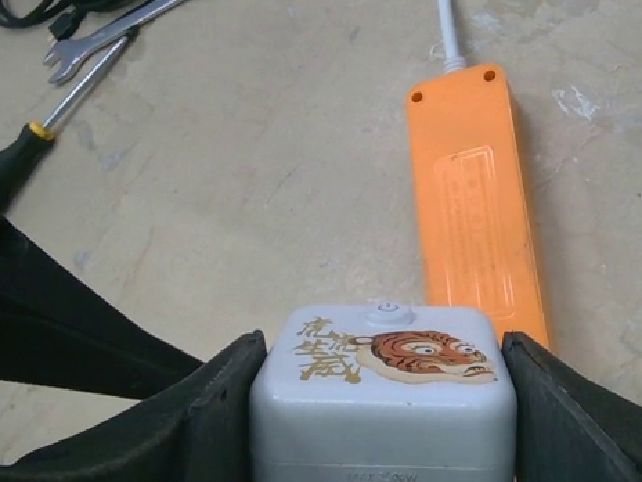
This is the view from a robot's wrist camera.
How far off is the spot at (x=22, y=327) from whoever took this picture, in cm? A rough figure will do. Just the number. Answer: 15
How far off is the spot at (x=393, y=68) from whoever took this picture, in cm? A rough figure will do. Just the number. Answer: 33
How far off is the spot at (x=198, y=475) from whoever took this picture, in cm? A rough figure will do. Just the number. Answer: 10
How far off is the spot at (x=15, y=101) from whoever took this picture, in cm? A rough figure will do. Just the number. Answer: 50
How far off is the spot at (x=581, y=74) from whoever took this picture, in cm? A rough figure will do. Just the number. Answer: 28
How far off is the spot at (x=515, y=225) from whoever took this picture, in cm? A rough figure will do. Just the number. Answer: 25
